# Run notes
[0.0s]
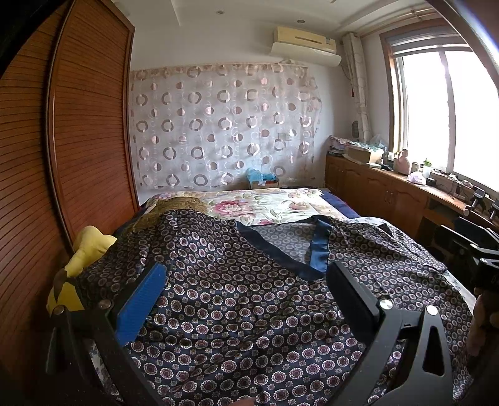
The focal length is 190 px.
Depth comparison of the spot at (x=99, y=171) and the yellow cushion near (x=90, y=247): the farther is the spot at (x=99, y=171).
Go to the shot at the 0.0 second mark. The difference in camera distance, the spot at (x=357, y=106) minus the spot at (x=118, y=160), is 2.6 ft.
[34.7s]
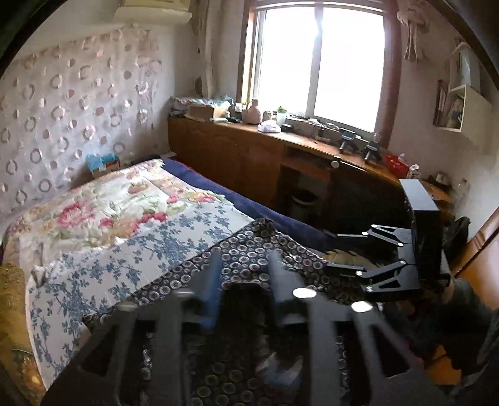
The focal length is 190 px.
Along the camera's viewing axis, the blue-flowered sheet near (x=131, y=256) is 1.0 ft out.
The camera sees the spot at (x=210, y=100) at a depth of 5.6 ft.
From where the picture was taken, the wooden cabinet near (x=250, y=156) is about 4.9 ft away.
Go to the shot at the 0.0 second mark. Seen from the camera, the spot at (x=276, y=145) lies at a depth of 6.8 ft.
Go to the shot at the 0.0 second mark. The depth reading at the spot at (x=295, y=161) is 7.1 ft.
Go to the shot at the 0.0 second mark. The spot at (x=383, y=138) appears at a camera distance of 5.3 ft.
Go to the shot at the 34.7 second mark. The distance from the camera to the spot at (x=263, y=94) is 5.5 ft.
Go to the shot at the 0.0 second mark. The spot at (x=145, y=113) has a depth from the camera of 5.7 ft.
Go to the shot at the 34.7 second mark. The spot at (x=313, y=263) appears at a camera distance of 1.0 ft.
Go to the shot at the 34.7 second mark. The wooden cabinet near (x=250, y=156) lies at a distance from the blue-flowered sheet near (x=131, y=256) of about 4.3 ft.
